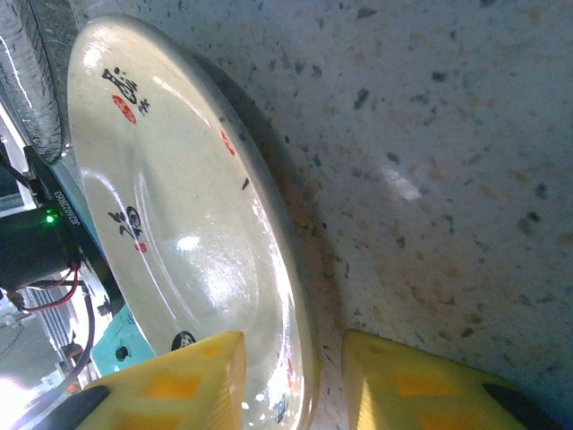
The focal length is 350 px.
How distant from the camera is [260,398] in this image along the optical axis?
122mm

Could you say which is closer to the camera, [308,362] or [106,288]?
[308,362]

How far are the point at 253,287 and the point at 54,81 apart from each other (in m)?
0.188

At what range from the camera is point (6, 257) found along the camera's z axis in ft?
0.904

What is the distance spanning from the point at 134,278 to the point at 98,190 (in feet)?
0.157

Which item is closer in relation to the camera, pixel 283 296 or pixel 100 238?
pixel 283 296

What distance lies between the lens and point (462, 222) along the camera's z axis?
60mm

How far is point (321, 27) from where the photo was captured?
67mm

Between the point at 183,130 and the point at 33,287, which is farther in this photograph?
the point at 33,287

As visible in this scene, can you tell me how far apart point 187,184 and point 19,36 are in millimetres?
190

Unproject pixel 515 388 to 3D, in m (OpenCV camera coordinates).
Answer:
(0.041, 0.030, 0.062)

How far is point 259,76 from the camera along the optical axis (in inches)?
3.30

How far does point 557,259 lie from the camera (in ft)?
0.167

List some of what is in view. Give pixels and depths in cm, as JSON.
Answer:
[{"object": "cream plate", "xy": [171, 205], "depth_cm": 13.9}]

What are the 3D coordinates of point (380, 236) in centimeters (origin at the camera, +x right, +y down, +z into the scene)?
(1.9, 0.4, 7.3)

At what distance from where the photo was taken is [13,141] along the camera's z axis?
16.99 inches

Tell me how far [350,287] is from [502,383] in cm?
3.5

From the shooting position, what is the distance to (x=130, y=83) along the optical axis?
0.386ft
